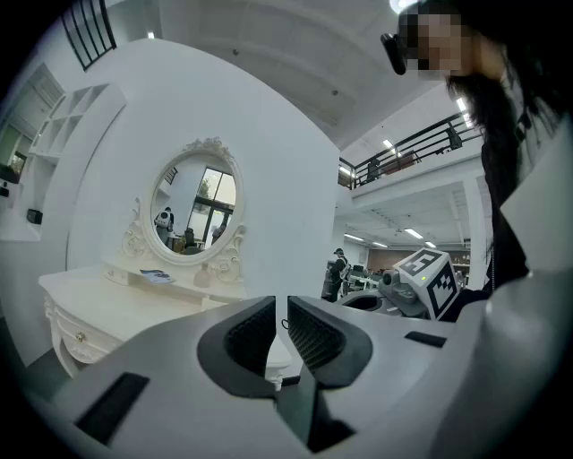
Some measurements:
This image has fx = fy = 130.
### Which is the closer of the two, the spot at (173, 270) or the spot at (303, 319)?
The spot at (303, 319), I think.

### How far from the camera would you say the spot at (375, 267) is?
The camera is 15.7 ft from the spot at (375, 267).

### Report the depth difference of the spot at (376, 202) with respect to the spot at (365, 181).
-2.0 ft, approximately.

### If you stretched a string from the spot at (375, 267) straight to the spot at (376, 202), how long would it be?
Roughly 12.0 ft in a straight line.

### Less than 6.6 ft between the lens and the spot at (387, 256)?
Nope

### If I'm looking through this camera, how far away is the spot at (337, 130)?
Depth: 11.0 ft.

